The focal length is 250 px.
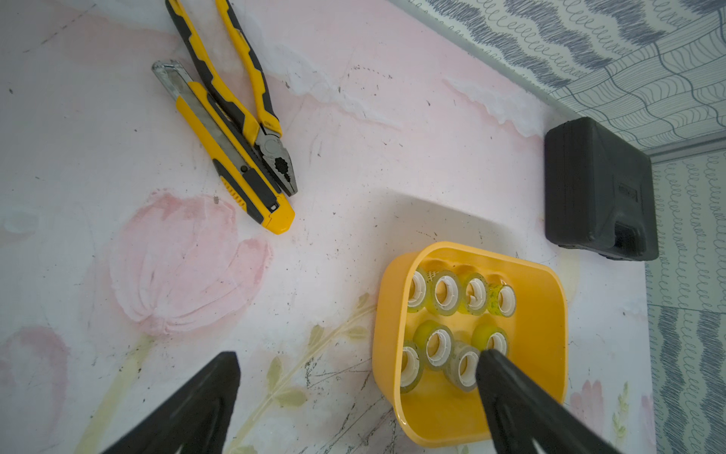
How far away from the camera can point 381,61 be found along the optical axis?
0.31 metres

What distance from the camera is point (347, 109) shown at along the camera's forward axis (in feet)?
0.93

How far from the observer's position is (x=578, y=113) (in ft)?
1.76

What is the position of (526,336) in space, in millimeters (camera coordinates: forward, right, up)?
(343, 227, -146)

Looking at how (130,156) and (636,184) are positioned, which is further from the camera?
(636,184)

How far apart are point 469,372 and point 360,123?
0.987ft

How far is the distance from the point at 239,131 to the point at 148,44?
94 mm

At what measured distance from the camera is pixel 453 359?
296 millimetres

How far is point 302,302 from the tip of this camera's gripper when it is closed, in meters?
0.16

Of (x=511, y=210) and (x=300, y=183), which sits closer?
(x=300, y=183)

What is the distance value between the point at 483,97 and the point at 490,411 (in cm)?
40.6

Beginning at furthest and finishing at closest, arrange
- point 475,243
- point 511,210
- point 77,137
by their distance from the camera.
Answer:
point 511,210, point 475,243, point 77,137

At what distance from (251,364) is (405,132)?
281mm

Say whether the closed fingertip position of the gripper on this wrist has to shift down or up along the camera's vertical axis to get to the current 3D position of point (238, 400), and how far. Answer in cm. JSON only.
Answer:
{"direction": "down", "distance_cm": 9.0}

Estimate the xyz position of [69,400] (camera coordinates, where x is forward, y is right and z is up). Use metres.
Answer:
(0.171, -0.194, -0.113)

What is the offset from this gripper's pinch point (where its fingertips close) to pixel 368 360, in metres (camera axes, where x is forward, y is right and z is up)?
(0.170, 0.011, -0.086)

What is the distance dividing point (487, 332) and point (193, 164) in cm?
36.3

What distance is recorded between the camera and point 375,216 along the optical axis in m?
0.29

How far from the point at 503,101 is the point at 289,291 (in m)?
0.42

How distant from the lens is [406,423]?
0.20 metres

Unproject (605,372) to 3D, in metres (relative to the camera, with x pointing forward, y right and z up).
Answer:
(0.456, 0.442, -0.254)

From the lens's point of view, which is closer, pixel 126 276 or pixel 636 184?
pixel 126 276

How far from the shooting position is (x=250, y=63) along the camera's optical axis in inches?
9.00

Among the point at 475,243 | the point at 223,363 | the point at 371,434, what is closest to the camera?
the point at 223,363

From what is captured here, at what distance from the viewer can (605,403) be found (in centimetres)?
44.6

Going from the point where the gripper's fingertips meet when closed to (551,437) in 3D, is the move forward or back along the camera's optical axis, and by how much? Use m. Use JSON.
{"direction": "back", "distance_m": 0.032}

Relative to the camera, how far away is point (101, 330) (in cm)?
18.1
